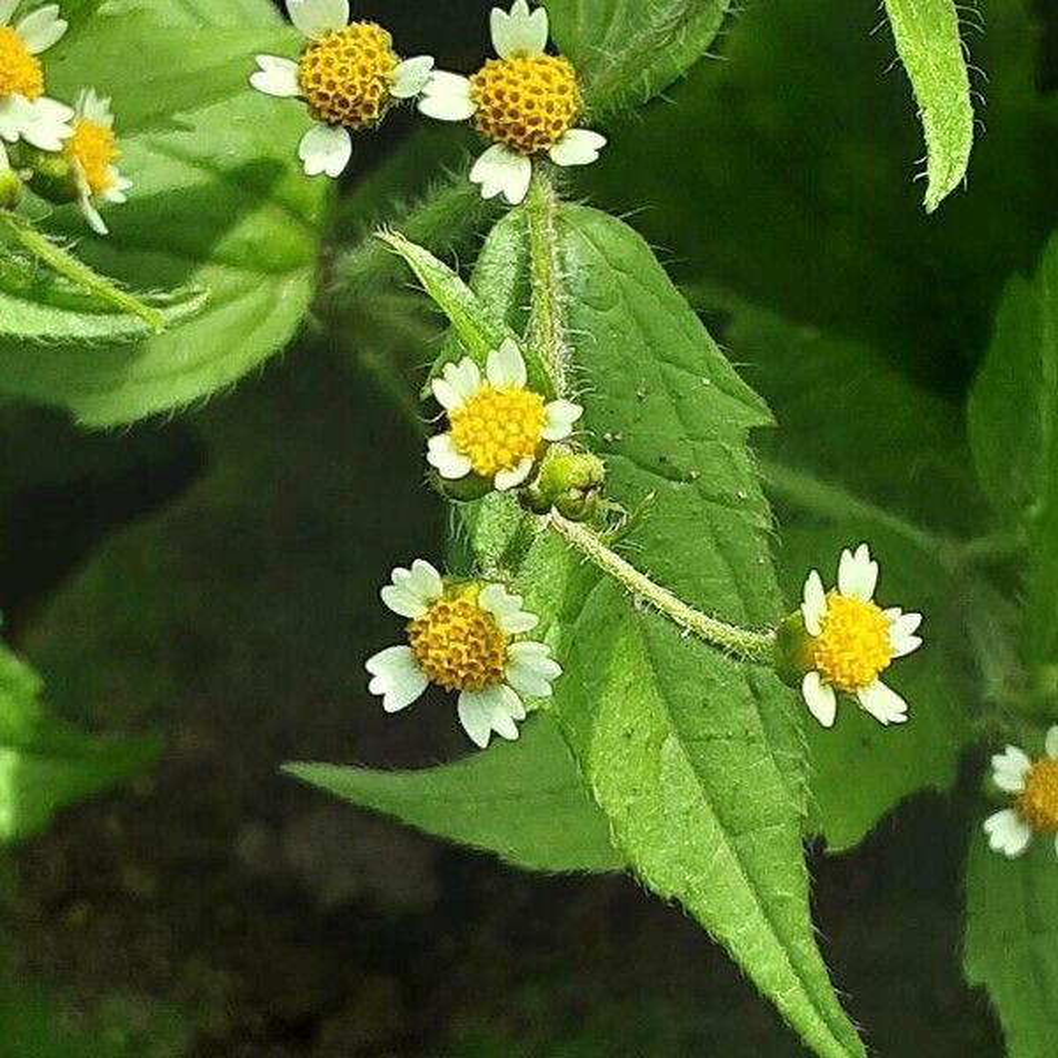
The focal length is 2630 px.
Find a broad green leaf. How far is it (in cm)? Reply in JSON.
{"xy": [489, 801], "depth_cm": 10.5}
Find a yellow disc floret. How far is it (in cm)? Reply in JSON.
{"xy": [526, 101], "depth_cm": 9.9}
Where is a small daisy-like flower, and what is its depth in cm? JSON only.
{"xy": [462, 651], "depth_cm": 9.3}
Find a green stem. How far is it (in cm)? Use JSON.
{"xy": [665, 598], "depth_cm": 9.2}
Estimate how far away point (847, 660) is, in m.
0.092
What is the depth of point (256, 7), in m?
0.110
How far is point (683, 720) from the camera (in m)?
0.096
